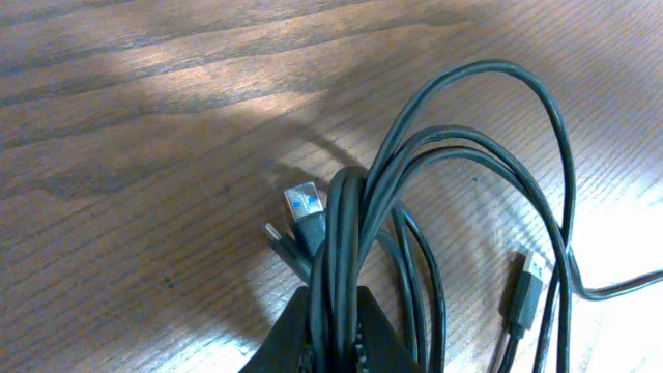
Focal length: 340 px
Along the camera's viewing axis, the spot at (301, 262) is 13 cm out.
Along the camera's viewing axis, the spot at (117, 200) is 11 cm out.
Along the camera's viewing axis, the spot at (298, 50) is 15 cm out.
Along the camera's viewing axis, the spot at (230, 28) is 14 cm out.
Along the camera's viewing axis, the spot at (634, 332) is 22 cm out.
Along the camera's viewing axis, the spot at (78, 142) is 11 cm out.
